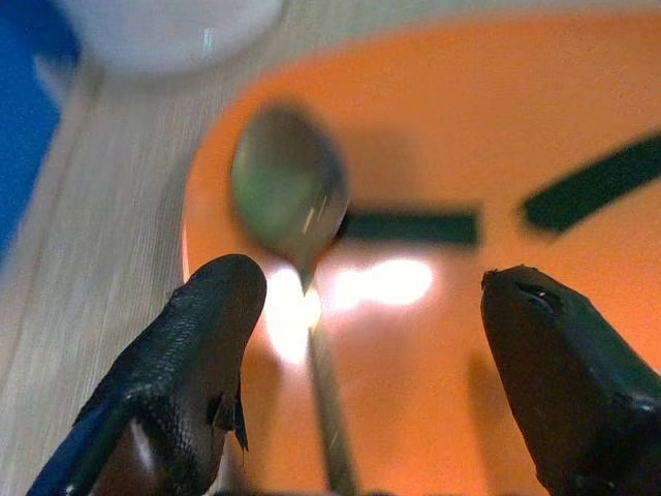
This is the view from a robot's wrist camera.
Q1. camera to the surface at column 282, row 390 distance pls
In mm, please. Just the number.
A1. 129

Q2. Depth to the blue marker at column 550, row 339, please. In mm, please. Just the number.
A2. Not in the image.

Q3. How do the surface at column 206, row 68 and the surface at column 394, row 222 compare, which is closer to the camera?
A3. surface at column 394, row 222

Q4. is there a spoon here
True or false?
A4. True.

